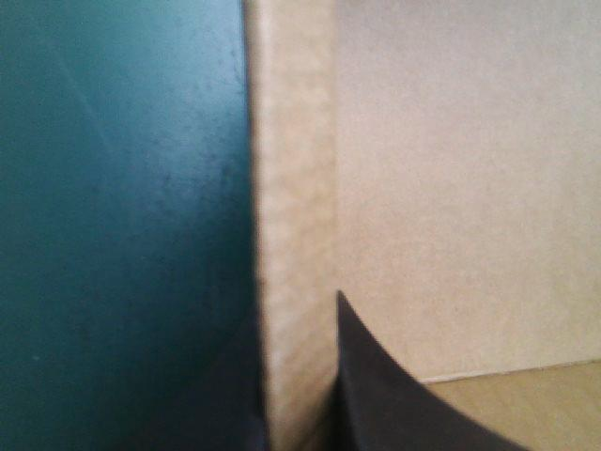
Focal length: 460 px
Along the camera's viewing axis, the spot at (347, 407) is 7 centimetres out.
The camera's distance to the spot at (34, 182) comes out to 25 centimetres.
Measured point to point, the spot at (23, 262) and the spot at (34, 182) are 4 centimetres apart.
The distance from the spot at (52, 281) to the spot at (117, 167) is 7 centimetres.
